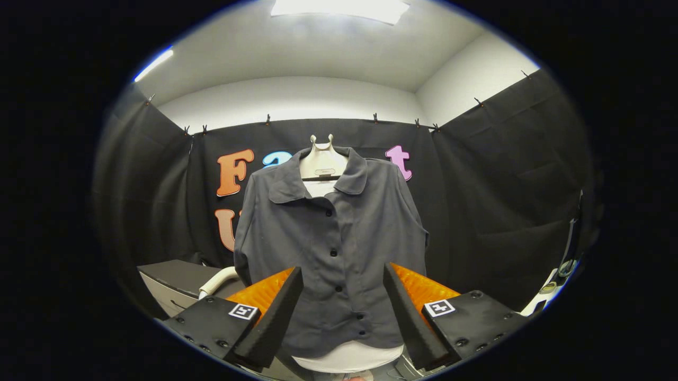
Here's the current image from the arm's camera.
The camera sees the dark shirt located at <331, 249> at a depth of 13.5 inches.
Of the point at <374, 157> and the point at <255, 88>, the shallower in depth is the point at <374, 157>.
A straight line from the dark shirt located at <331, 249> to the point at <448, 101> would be 78.5 inches long.
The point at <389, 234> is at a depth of 14.7 inches.
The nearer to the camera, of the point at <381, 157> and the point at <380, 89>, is the point at <381, 157>.
